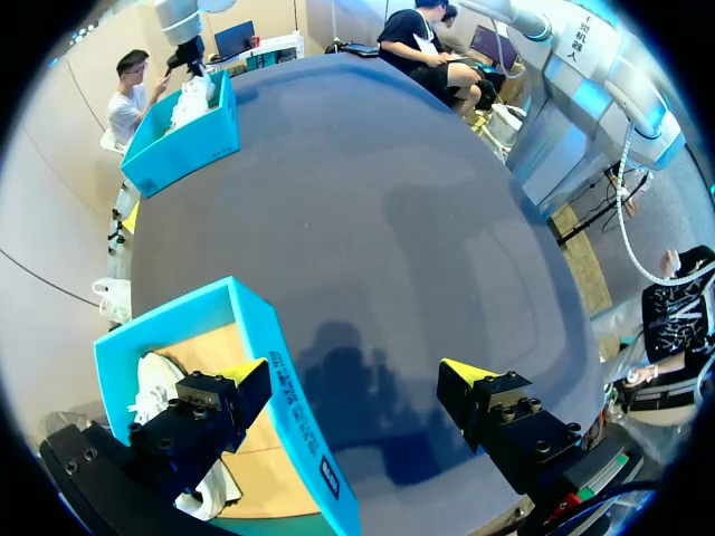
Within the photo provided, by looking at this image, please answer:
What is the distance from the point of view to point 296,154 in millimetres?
471

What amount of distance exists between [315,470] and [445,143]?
2.267ft

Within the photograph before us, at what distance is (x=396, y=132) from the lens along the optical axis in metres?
0.513

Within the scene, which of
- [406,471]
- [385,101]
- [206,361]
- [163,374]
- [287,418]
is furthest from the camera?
[385,101]

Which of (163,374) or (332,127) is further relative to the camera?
(332,127)

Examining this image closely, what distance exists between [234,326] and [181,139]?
1.420 feet

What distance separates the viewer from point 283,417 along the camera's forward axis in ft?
0.625

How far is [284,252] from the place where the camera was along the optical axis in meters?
0.386

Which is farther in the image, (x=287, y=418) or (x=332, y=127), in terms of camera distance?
(x=332, y=127)

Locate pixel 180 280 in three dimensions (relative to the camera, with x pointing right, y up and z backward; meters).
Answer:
(-0.333, -0.015, -0.360)

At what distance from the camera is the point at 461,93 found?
1.139m

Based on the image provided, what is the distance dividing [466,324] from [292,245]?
1.059 ft

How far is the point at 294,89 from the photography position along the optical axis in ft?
1.955

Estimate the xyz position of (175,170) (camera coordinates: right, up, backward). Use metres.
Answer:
(-0.446, 0.256, -0.419)

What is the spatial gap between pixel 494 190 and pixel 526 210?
101 mm

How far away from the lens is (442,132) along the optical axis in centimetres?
52.9

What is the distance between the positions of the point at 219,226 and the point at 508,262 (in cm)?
57.5

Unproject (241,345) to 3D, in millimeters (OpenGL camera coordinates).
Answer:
(-176, -112, -325)

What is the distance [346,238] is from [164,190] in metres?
0.508

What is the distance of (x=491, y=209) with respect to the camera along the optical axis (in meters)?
0.442

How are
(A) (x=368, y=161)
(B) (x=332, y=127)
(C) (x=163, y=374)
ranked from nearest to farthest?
(C) (x=163, y=374)
(A) (x=368, y=161)
(B) (x=332, y=127)

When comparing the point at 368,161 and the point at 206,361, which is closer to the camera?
the point at 206,361

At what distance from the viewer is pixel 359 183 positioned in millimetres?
444
